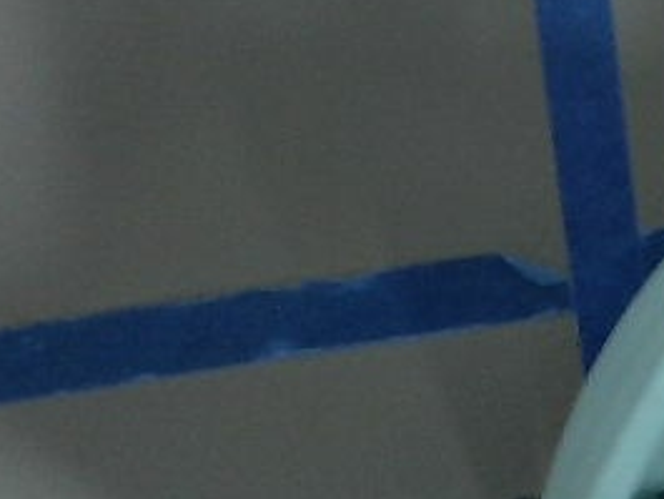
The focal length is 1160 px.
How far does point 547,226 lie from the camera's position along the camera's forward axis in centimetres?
15.5

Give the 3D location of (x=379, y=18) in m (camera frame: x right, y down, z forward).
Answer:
(0.006, -0.030, 0.149)

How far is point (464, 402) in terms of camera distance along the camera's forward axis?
0.527 ft

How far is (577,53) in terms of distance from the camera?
0.15 m

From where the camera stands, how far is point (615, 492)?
0.439ft

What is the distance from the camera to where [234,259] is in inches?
6.16

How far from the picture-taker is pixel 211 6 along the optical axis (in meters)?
0.15

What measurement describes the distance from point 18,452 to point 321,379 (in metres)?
0.04

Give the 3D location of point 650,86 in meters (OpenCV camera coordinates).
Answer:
(0.042, -0.022, 0.151)

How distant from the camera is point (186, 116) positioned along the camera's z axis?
6.01 inches

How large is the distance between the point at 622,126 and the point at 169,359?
0.07m

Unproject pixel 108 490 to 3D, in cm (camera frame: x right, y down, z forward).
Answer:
(-2.9, 3.2, 16.3)

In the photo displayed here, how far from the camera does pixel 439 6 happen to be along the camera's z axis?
0.15m

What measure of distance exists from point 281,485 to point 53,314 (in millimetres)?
38

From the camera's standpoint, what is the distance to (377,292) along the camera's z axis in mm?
157

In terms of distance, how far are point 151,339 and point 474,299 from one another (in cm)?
4.3

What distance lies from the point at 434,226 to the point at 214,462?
43 millimetres

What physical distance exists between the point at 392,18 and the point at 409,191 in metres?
0.02
